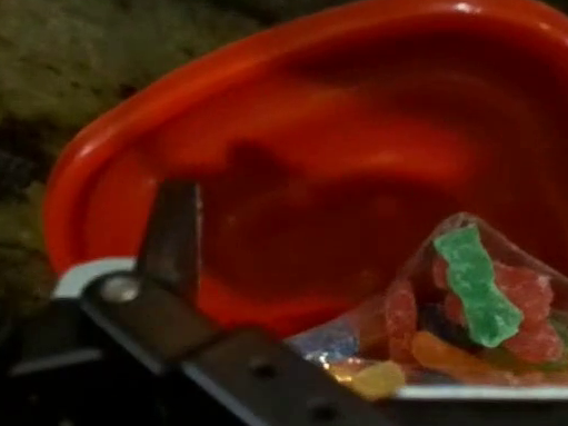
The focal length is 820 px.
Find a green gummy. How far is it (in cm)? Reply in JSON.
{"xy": [492, 314], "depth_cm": 19.5}
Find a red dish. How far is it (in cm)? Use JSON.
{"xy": [424, 102], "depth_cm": 19.3}
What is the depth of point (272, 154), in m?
0.204
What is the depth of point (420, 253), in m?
0.210
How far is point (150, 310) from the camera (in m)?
0.111
